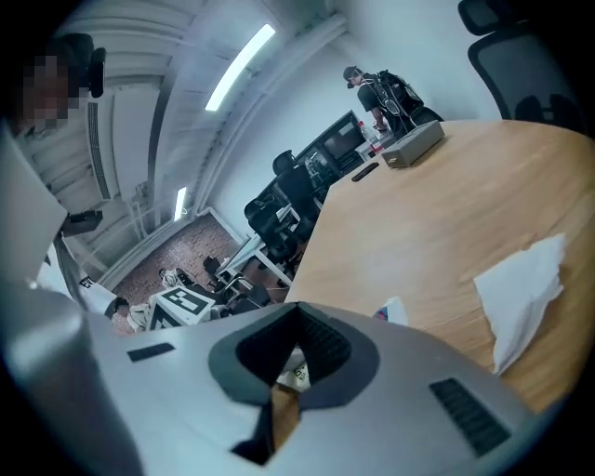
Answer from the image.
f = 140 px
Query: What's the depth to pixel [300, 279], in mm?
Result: 350
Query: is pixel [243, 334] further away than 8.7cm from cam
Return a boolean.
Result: false
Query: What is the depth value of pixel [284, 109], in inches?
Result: 85.4
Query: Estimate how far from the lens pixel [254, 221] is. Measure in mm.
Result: 1542
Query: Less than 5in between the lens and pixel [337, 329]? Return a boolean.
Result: true
